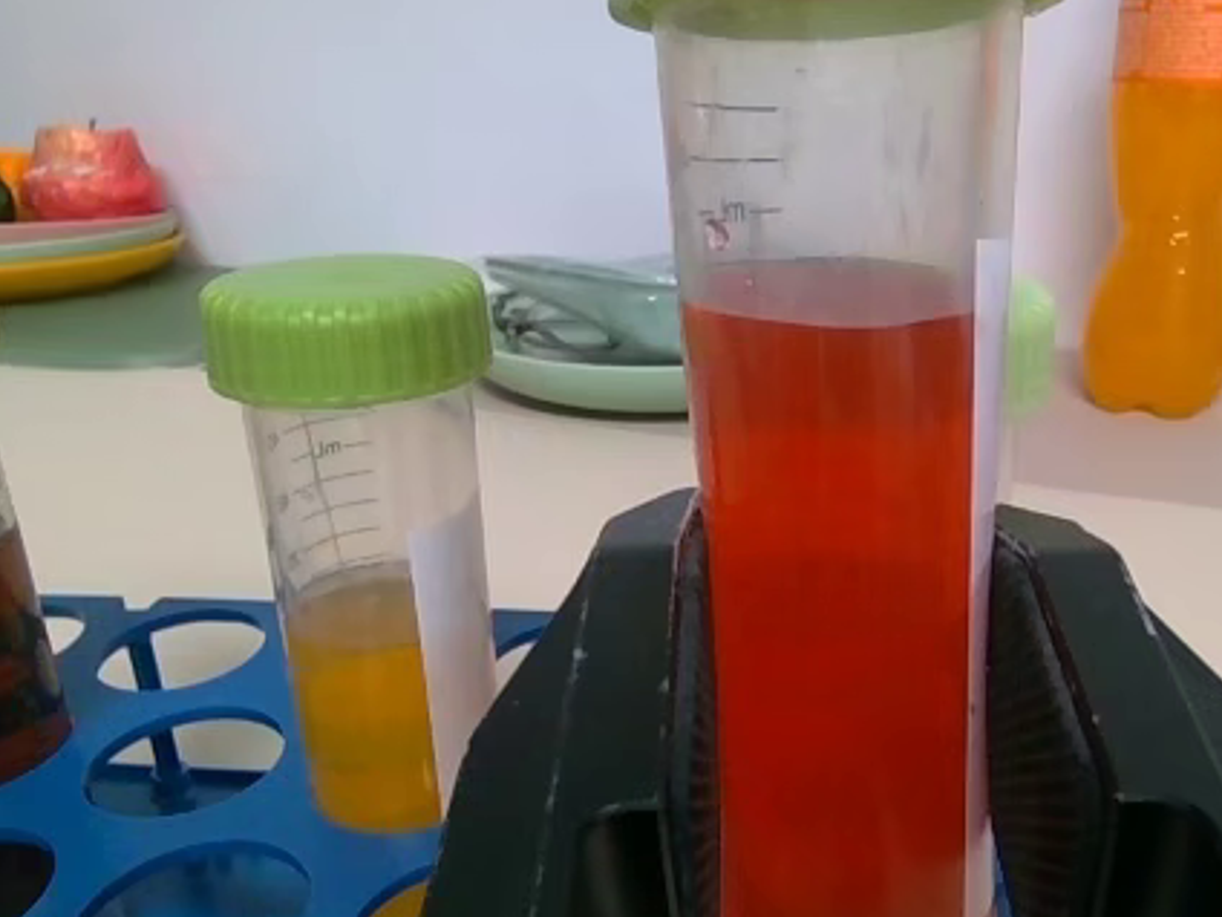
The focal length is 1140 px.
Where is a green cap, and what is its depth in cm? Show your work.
Position in the image: (376, 327)
Endpoints: (208, 345), (489, 317)
Size in the image = √((489 − 208)² + (345 − 317)²) = 282 px
Real size ≈ 3.2 cm
Depth = focal length × real size ÷ size in the image = 1140 × 3.2 ÷ 282 = 12.9 cm
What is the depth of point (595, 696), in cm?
7.4
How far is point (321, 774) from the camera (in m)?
0.154
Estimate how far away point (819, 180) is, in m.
0.079
